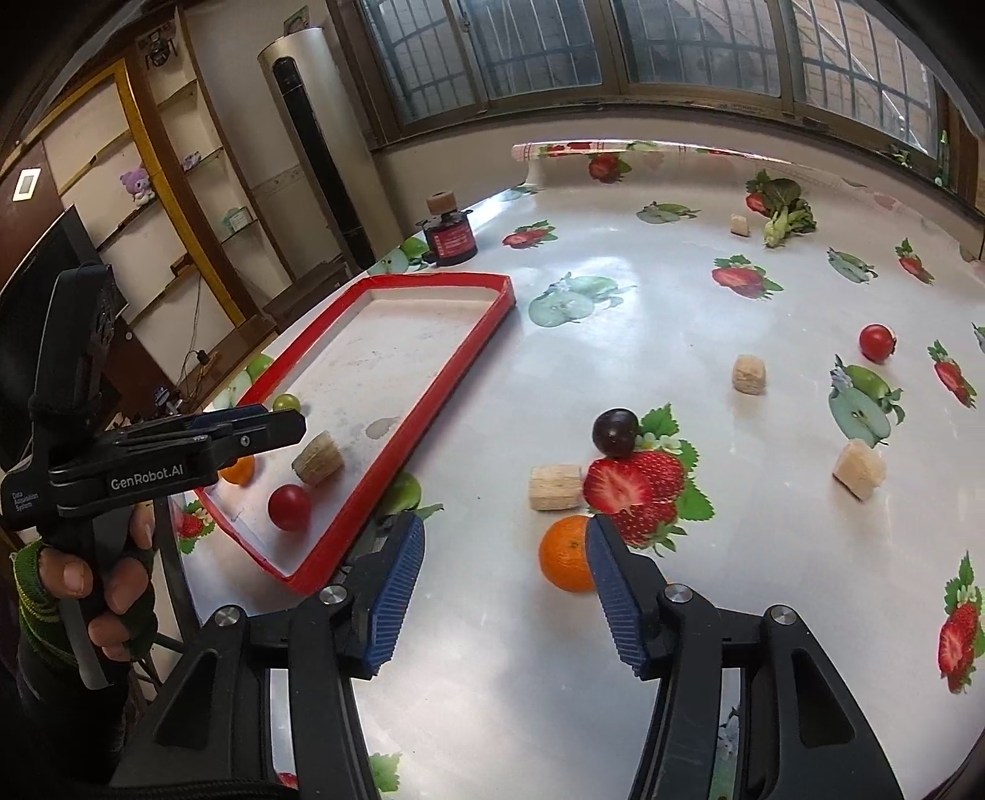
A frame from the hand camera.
If a second camera were placed far out along the first camera's view direction, facing back at it, which object would it see as more distant, the red label located at [456, 240] or the dark purple round plum located at [614, 431]?
A) the dark purple round plum
B) the red label
Answer: A) the dark purple round plum
If I crop a thin strip at a time from the left side, which of the dark purple round plum located at [614, 431] or the red tomato located at [289, 506] stays in the picture longer?
A) the red tomato
B) the dark purple round plum
Answer: B) the dark purple round plum
With depth measured from the camera, does `depth(the block located at [555, 487]) < depth(the red label located at [456, 240])` hold?
A) no
B) yes
Answer: B) yes
If a cloth is pulled across the picture starting from the left edge, which gets covered first: the dark purple round plum located at [614, 431] or the red tomato located at [289, 506]?
A) the red tomato
B) the dark purple round plum
Answer: A) the red tomato
